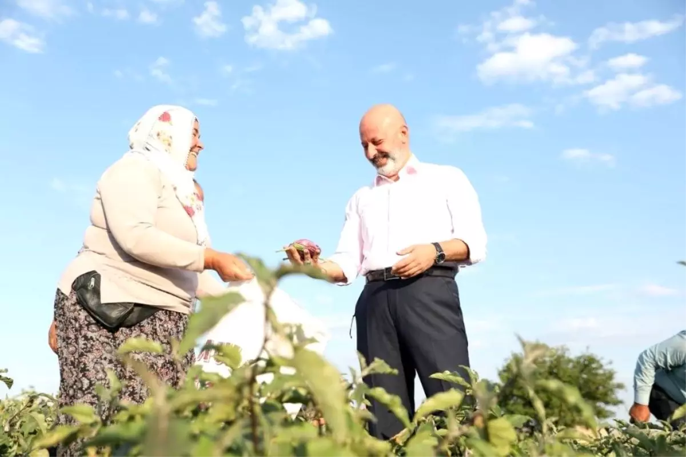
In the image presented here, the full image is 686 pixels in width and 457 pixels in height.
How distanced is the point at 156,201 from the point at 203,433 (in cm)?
257

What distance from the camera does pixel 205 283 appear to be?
4.29 meters

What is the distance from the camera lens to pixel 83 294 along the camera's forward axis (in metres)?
3.58

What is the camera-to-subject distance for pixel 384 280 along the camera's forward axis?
15.7 feet

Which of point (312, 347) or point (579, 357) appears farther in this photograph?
point (579, 357)

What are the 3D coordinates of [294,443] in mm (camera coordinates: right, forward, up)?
(-77, 1229, -340)

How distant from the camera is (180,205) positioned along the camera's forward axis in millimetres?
3893

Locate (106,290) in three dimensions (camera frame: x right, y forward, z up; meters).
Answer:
(-1.10, 3.59, -0.29)

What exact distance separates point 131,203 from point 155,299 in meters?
0.49

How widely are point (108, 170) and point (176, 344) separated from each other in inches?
87.5

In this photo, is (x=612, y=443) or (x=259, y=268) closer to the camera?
(x=259, y=268)

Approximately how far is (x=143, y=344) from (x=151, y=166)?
217 centimetres

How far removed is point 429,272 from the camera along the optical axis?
4.65m

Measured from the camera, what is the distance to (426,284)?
4.64 m

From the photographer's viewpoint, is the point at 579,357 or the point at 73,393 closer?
the point at 73,393

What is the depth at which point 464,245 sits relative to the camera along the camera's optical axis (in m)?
4.61

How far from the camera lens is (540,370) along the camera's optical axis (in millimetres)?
1370

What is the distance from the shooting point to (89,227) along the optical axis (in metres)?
3.80

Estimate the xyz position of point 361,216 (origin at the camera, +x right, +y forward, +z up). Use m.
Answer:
(0.12, 5.17, 0.08)

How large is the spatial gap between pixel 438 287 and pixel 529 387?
10.8ft

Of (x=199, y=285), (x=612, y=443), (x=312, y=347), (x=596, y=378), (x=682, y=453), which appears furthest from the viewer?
(x=596, y=378)

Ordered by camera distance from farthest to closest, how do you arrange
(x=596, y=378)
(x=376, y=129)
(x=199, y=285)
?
(x=596, y=378), (x=376, y=129), (x=199, y=285)

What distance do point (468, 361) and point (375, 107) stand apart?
181 cm
